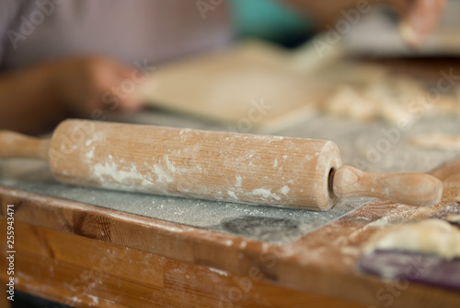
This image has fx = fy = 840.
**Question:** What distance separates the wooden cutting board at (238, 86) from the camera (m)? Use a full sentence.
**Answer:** The depth at the wooden cutting board at (238, 86) is 1.079 m.

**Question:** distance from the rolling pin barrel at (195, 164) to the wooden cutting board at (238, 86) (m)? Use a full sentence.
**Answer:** The segment joining the rolling pin barrel at (195, 164) and the wooden cutting board at (238, 86) has a length of 0.384 m.

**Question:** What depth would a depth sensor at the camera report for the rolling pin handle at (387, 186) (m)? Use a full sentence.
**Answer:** The camera sees the rolling pin handle at (387, 186) at a depth of 0.664 m.

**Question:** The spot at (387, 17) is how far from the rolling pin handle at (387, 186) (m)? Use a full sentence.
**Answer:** The segment joining the rolling pin handle at (387, 186) and the spot at (387, 17) has a length of 0.549 m.

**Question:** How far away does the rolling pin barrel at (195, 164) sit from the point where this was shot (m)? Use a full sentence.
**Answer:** Along the camera's viewing axis, the rolling pin barrel at (195, 164) is 0.710 m out.

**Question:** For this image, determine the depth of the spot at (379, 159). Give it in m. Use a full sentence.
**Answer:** The spot at (379, 159) lies at roughly 0.820 m from the camera.

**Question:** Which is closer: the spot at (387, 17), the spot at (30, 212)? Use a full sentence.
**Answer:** Between the spot at (387, 17) and the spot at (30, 212), the one closer to the camera is the spot at (30, 212).

